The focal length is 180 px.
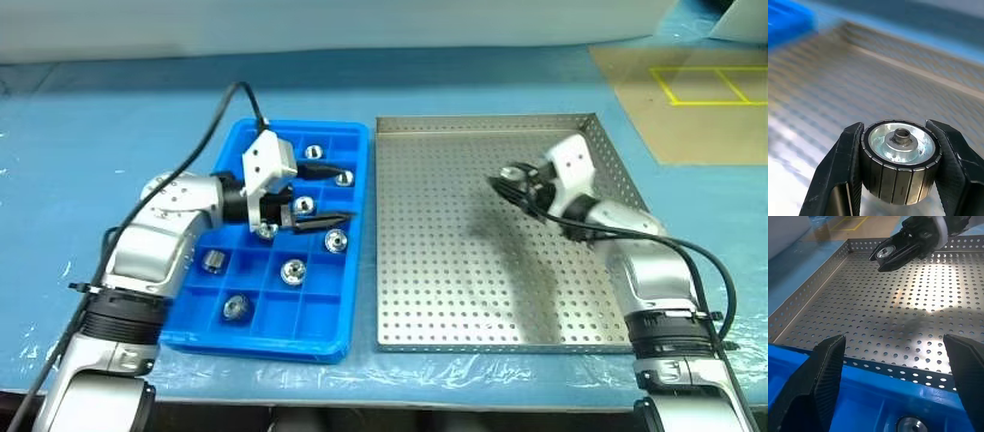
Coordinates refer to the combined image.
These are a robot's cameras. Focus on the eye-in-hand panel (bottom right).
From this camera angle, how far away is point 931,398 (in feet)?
0.46

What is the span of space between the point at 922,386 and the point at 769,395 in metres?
0.18

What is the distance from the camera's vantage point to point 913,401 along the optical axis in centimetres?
14.9

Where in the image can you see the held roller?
(886, 252)

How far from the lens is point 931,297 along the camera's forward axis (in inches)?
13.17

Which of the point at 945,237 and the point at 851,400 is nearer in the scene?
the point at 851,400

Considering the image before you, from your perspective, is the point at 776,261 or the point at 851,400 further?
the point at 776,261

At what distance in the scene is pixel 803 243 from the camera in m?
0.65

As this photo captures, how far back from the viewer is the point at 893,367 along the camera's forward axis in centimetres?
19.5

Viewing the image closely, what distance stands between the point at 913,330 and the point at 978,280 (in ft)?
0.63

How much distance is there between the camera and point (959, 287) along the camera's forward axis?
34.5 centimetres

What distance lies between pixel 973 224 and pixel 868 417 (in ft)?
0.98

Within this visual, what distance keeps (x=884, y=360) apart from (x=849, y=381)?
85 mm

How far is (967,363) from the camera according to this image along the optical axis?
78mm

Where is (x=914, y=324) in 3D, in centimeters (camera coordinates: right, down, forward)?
(6.3, 0.2, 28.8)

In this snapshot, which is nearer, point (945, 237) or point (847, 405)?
point (847, 405)

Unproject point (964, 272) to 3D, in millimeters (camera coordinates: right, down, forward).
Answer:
(192, -112, 381)

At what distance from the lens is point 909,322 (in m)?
0.29
